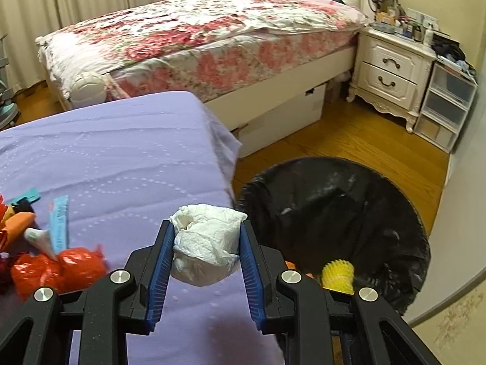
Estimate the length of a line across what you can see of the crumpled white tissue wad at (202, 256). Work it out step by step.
Real span ≈ 3.8 cm
Edge pixels: (199, 287), (209, 204)
Span in pixels = √((209 - 199)² + (287 - 204)²) = 84 px
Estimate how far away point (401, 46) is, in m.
1.085
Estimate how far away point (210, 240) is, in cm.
10.4
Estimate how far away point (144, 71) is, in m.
0.633
